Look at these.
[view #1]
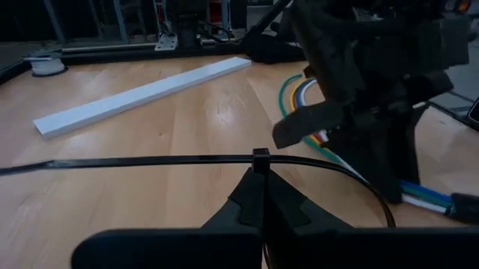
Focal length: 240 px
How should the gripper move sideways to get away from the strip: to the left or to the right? right
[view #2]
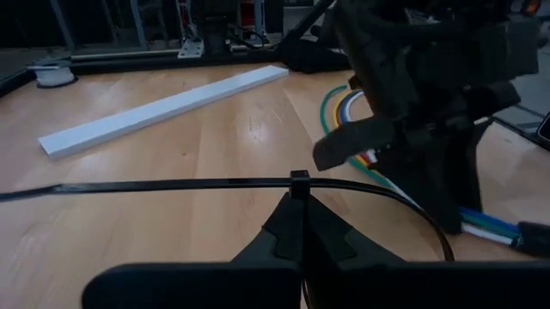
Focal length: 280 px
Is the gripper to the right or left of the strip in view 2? right
